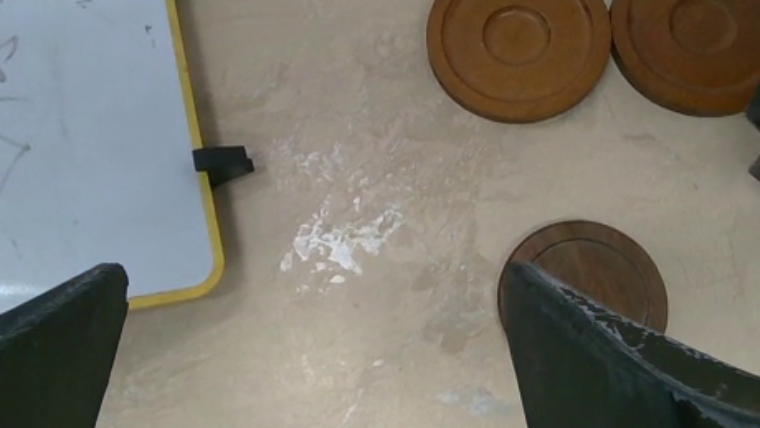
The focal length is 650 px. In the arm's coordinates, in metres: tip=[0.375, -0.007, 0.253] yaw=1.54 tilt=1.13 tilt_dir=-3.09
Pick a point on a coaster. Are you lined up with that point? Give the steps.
Coaster: pixel (517, 23)
Going straight down, the gripper lands at: (397, 326)
Gap right in the picture ≈ 0.081 m
Gap up in the picture ≈ 0.180 m
Picture right, in the arm's axes = (cos(yaw), sin(yaw)) = (cos(1.54), sin(1.54)) = (0.031, 1.000)
Picture up, in the arm's axes = (-sin(yaw), cos(yaw)) = (-1.000, 0.031)
Move = gap right × picture right + gap up × picture up = 0.081 × (0.031, 1.000) + 0.180 × (-1.000, 0.031) = (-0.177, 0.087) m
Target = tip + move = (0.375, -0.007) + (-0.177, 0.087) = (0.198, 0.080) m
Length of the move = √((-0.177)² + 0.087²) = 0.197 m
Lined up (within 0.02 m)? 0.197 ≥ 0.02, so no
